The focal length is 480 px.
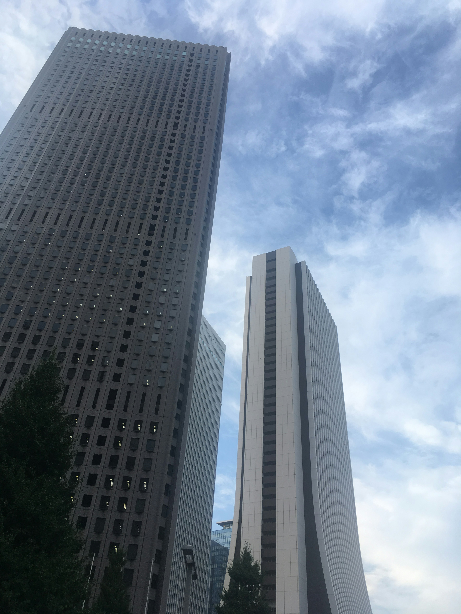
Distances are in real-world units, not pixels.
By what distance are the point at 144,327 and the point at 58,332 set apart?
11.7 meters

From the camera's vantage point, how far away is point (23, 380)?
3228cm

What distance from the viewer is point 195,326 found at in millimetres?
71125

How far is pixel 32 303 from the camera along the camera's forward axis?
6800cm

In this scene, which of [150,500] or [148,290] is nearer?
[150,500]

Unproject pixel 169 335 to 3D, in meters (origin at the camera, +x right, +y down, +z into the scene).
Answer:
(-8.64, 4.00, 67.81)

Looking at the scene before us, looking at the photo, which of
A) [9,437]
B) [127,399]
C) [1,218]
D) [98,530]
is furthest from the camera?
[1,218]

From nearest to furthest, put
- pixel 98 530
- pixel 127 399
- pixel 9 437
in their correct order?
pixel 9 437
pixel 98 530
pixel 127 399

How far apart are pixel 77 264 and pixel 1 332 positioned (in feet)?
50.9

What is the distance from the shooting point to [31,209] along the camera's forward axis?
78438mm

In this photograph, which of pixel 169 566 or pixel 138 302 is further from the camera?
pixel 138 302

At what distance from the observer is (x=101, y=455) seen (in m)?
56.7

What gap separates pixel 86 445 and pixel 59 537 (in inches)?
1442

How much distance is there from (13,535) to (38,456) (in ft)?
13.9

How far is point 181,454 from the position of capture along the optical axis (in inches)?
2391

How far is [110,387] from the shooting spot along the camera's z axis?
6228 centimetres

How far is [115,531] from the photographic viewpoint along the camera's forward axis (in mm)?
52250

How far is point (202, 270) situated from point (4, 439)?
55362mm

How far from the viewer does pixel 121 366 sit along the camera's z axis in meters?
64.5

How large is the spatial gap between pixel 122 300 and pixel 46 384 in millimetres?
44455

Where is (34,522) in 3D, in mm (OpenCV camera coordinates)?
(-8796, 9663, 21500)

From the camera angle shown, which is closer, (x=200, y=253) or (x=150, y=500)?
(x=150, y=500)

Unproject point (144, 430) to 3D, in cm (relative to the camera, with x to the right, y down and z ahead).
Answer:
(-1070, 1527, 5938)
